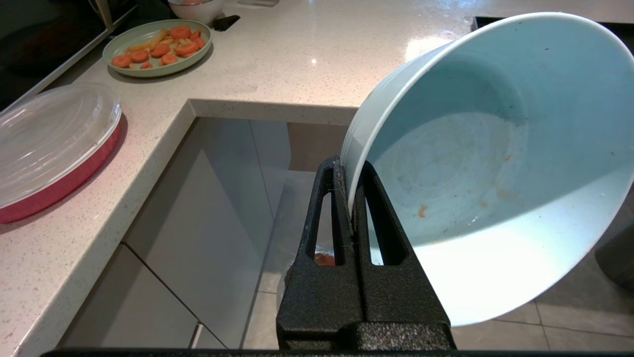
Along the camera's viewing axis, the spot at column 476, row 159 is 204 mm out.
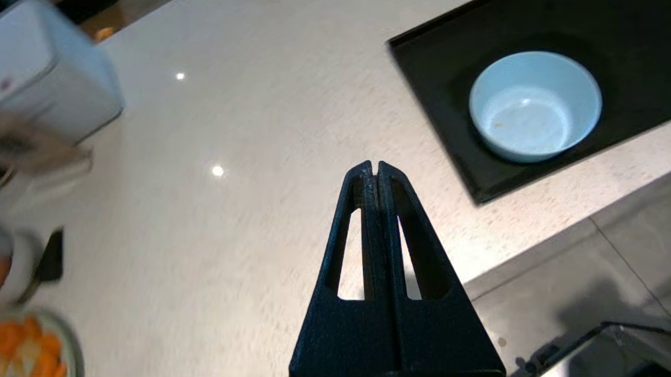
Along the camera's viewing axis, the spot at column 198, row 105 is 576 mm out.
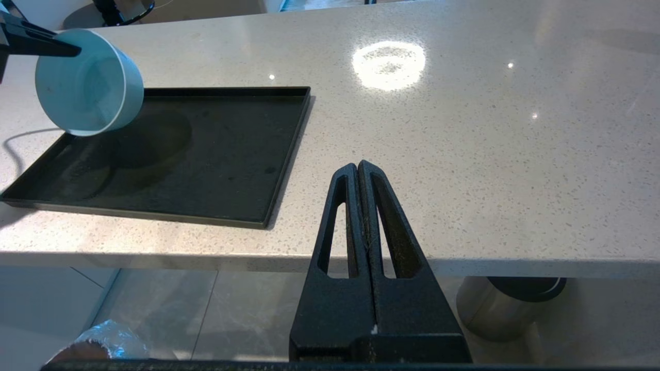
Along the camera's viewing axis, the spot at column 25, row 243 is 376 mm out.
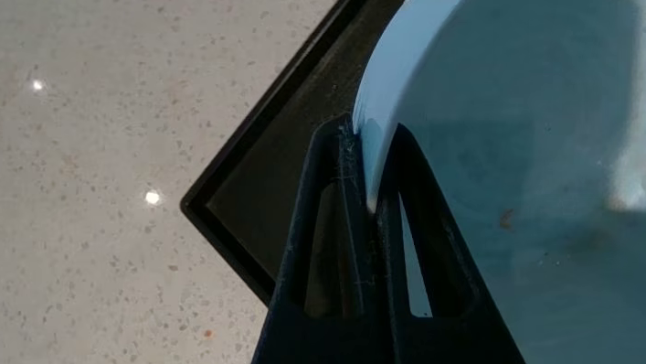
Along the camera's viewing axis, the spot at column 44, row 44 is 350 mm out.
